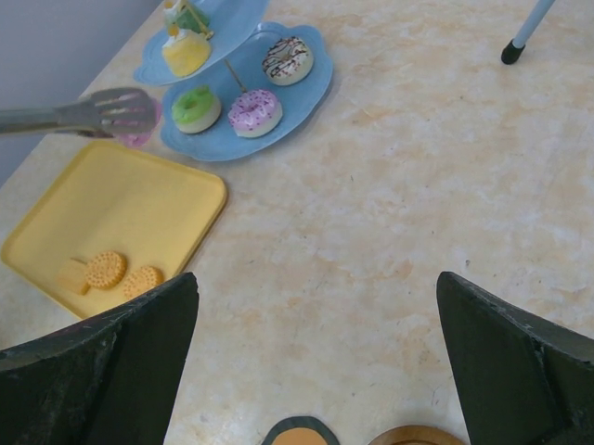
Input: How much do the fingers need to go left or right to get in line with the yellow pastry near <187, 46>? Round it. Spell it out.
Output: fifteen centimetres to the left
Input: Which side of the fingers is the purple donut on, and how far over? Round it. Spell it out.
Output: nine centimetres to the left
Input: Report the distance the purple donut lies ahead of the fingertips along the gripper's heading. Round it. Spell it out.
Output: thirty-six centimetres
